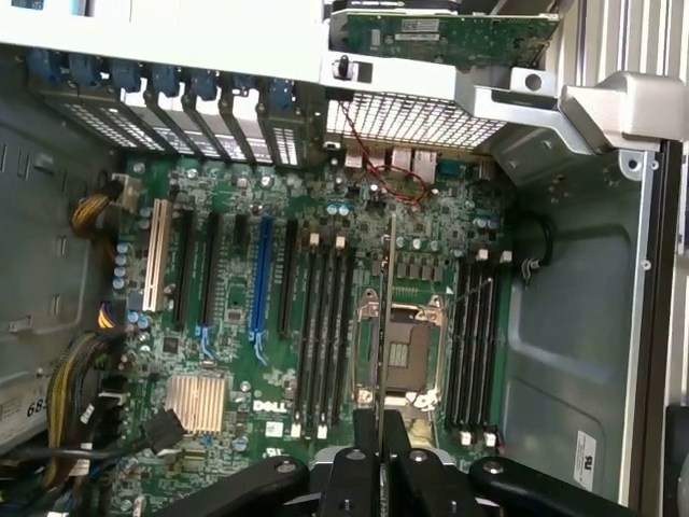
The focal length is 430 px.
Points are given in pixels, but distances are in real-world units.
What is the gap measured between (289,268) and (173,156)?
130 mm

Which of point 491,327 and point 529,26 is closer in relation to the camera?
point 529,26

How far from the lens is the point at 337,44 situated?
321mm

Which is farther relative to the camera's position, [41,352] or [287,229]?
[287,229]

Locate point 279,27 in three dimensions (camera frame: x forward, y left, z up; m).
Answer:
(0.365, 0.056, 0.205)

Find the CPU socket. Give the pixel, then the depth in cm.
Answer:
[415,345], 35.3 cm

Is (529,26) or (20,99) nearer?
(20,99)

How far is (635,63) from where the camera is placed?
0.39m

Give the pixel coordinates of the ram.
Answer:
(387, 312)

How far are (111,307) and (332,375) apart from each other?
176 mm

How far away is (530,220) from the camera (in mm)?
338

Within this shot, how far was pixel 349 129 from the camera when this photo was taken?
305 mm

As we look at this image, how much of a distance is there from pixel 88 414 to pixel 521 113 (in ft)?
1.21

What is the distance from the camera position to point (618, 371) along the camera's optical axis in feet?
0.74

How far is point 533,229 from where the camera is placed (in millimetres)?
335

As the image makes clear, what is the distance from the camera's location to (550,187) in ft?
0.98

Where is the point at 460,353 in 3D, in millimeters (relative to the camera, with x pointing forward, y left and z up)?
(355, -98, -76)

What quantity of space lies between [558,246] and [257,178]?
0.24m

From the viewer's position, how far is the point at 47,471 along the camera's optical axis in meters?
0.26
